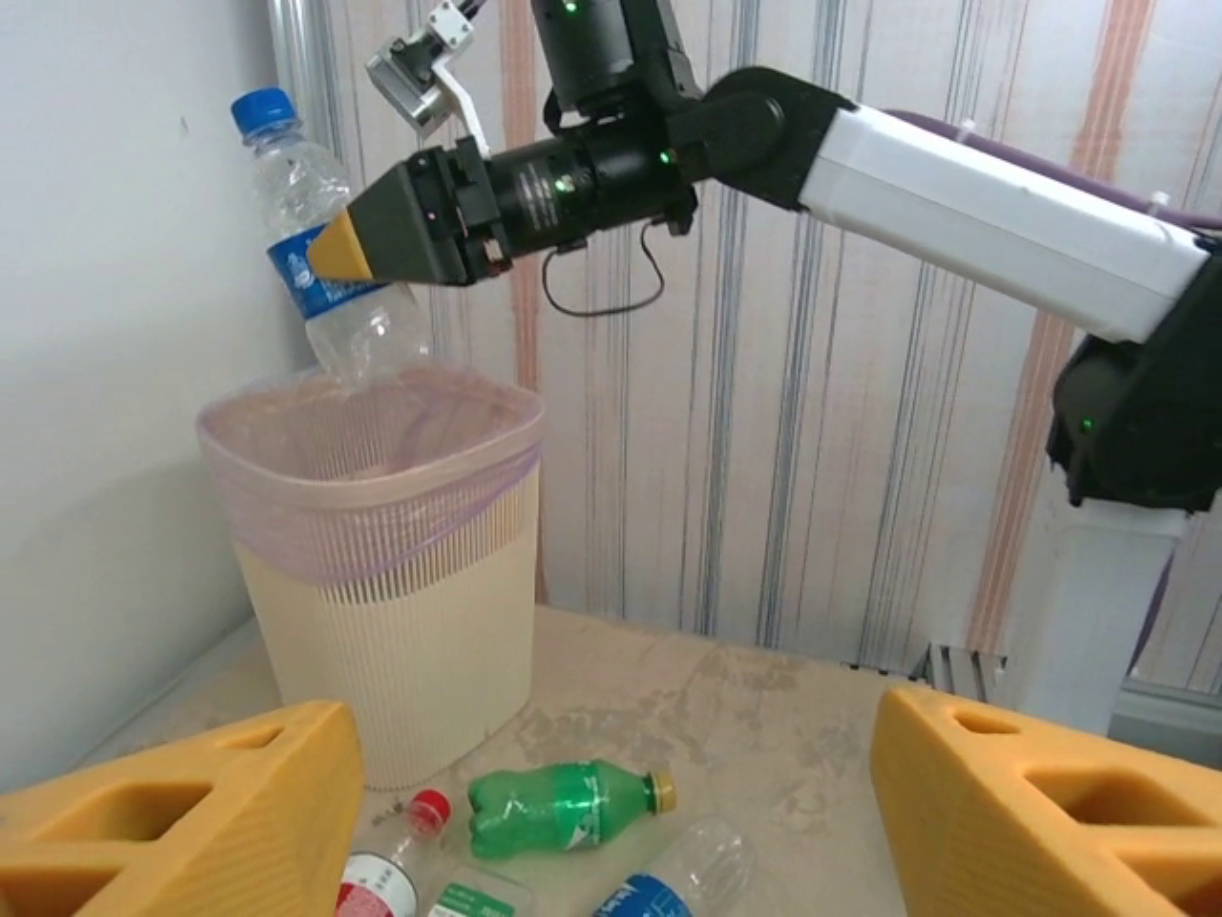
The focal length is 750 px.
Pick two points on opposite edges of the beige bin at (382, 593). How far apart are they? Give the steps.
Physical span ~ 24.0 cm
Edge pixels: (256, 613), (533, 522)
Span in pixels = sqrt((533 - 256)**2 + (613 - 522)**2) = 292 px
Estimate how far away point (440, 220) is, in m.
0.373
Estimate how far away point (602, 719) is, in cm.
70.9
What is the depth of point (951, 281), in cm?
68.5
